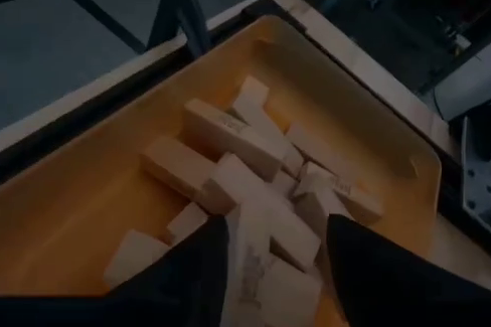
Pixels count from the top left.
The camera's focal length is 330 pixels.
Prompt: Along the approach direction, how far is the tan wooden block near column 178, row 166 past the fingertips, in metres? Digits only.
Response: 0.095

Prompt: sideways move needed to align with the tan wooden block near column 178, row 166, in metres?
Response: left by 0.055

